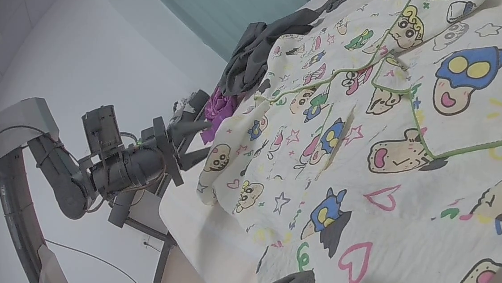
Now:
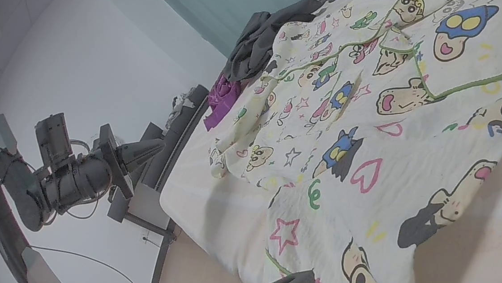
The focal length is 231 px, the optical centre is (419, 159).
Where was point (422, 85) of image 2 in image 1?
[419, 139]
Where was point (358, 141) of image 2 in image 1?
[347, 213]
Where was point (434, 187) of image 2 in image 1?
out of view
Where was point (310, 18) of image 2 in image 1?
[306, 30]
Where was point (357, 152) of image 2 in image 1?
[345, 228]
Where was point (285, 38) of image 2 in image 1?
[279, 53]
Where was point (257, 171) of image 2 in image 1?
[247, 214]
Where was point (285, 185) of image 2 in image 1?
[273, 244]
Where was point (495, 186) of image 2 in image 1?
[499, 282]
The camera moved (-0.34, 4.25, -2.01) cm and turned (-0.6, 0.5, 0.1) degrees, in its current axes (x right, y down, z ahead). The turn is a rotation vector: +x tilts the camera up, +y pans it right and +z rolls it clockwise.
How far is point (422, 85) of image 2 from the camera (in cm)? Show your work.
In image 1: (419, 139)
Lens distortion: small
With the camera's turn undone = (419, 139) rotated by (0.6, -0.5, -0.1) degrees = (417, 137)
Disparity in y = 137 - 85 = 52 px
Pixels from centre = 137 - 159 = -22 px
Depth = (focal length × move down - pixels from centre × move ahead) / disparity = (231 × 4.25 - (-22) × (-2.01)) / 52 = (981.75 - 44.22) / 52 = 937.53 / 52 = 18.0 cm
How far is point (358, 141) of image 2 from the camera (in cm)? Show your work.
In image 1: (347, 213)
Lens distortion: small
With the camera's turn undone = (347, 213) rotated by (0.6, -0.5, -0.1) degrees = (345, 211)
Disparity in y = 211 - 141 = 70 px
Pixels from centre = 211 - 159 = 52 px
Depth = (focal length × move down - pixels from centre × move ahead) / disparity = (231 × 4.25 - 52 × (-2.01)) / 70 = (981.75 - (-104.52)) / 70 = 1086.27 / 70 = 15.5 cm
